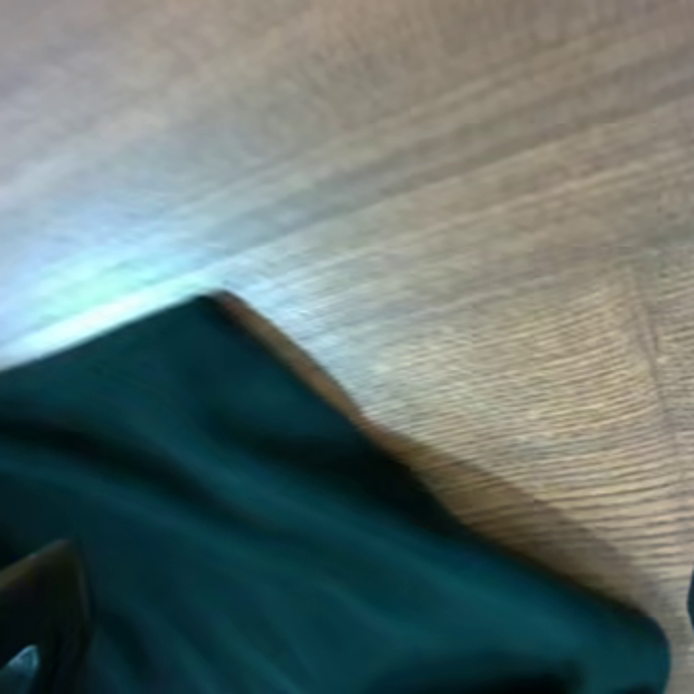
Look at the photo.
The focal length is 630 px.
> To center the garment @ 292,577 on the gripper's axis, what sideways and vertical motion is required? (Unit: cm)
left by 4.5 / down by 11.4
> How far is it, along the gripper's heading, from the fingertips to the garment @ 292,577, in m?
0.113
